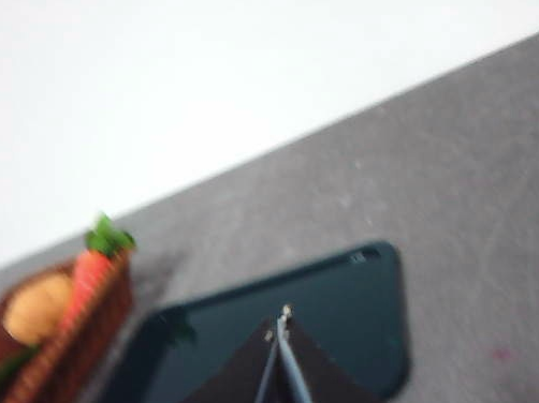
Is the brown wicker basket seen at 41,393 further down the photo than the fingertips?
Yes
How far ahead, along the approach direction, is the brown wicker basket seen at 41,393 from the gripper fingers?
0.205 meters
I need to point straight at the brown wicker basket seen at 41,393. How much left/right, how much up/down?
Left: 0.185 meters; down: 0.179 meters
